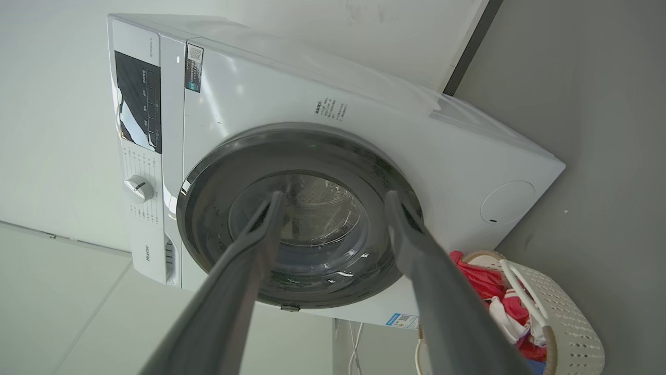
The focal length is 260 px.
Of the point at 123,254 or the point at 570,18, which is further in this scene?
the point at 123,254

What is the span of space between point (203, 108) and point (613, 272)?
0.713m

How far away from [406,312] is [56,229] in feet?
5.999

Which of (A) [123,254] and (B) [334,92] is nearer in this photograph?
(B) [334,92]

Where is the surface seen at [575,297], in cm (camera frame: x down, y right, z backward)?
(20.2, 43.9, -43.5)

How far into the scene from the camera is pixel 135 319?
1058 mm

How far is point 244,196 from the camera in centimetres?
49.0

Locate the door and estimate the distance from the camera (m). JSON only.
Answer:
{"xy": [297, 213], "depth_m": 0.575}

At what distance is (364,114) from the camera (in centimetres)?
41.1

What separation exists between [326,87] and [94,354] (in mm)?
1283

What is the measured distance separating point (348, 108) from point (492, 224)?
16.05 inches

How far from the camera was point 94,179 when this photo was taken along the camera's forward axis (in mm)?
1165

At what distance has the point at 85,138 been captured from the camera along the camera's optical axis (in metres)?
1.050

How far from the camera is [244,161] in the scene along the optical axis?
40.9cm

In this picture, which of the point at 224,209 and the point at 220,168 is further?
the point at 224,209

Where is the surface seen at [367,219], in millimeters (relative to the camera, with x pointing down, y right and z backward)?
(70, 76, -520)

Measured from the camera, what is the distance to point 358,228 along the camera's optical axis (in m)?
0.593

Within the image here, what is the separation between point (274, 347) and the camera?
50.00 inches
